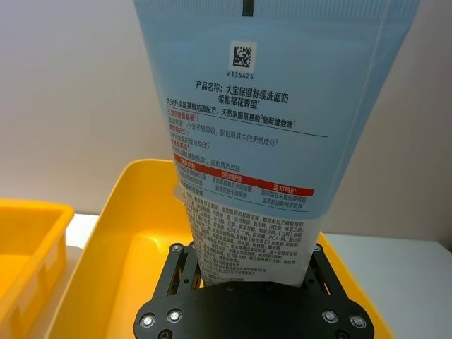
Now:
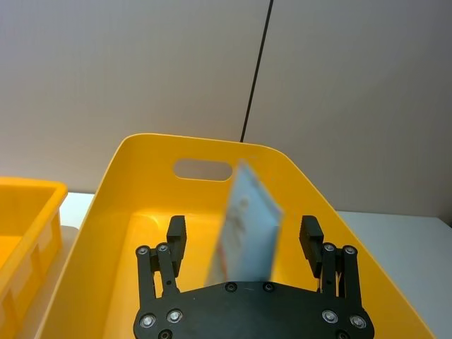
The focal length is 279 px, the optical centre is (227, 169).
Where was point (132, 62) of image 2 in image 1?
[137, 95]
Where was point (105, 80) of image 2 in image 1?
[112, 111]
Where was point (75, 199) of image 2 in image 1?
[81, 220]
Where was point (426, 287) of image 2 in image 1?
[422, 311]
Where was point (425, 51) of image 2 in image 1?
[410, 84]
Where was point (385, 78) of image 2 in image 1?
[374, 107]
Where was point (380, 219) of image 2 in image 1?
[377, 242]
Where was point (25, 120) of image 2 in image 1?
[39, 146]
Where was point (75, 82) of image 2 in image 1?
[85, 113]
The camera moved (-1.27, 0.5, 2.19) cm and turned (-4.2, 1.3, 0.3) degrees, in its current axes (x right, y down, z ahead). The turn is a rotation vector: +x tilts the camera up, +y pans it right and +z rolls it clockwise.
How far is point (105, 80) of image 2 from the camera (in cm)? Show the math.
Same point in image 1: (112, 111)
Lens distortion: small
Without the rotation = (112, 111) rotated by (4.2, -1.3, -0.3) degrees = (102, 89)
Parallax in y = 89 − 80 = 9 px, too small to triangulate
Estimated depth ≈ 34.2 cm
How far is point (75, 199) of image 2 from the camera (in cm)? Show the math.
Same point in image 1: (81, 220)
Lens distortion: small
Without the rotation = (81, 220) rotated by (4.2, -1.3, -0.3) degrees = (75, 200)
Parallax in y = 200 − 199 = 1 px, too small to triangulate
Estimated depth ≈ 39.3 cm
